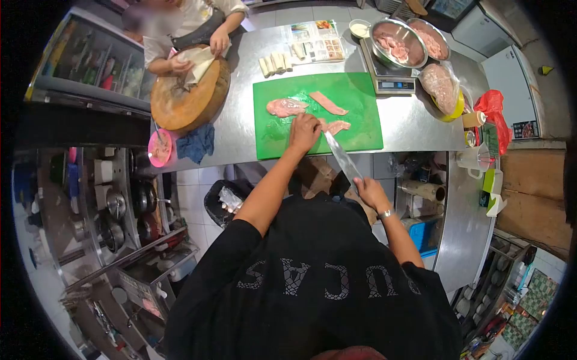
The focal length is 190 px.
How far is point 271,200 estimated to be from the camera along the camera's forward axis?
43.4 cm

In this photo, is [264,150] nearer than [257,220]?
No

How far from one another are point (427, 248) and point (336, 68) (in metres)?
1.288

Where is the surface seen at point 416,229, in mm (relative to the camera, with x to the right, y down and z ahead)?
(834, 335, 1044)

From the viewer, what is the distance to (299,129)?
52.9 centimetres

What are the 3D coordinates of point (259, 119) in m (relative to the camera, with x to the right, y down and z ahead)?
(-0.125, -0.216, 0.613)

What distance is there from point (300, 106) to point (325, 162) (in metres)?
0.853

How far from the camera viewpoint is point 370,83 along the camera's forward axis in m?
0.559

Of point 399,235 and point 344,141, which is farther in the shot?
point 344,141

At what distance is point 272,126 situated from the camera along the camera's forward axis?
609mm

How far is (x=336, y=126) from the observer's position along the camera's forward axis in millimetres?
586

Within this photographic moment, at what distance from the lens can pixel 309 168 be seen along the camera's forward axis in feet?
4.732

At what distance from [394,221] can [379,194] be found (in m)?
0.091

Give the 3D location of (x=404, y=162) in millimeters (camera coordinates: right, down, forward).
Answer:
(807, -140, 1190)

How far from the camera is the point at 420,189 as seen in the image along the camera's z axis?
975 millimetres

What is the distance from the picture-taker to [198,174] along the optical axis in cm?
152.1

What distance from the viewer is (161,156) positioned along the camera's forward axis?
65.0cm

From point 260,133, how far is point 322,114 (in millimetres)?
221

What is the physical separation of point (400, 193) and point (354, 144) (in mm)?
922

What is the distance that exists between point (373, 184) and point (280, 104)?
0.397 m
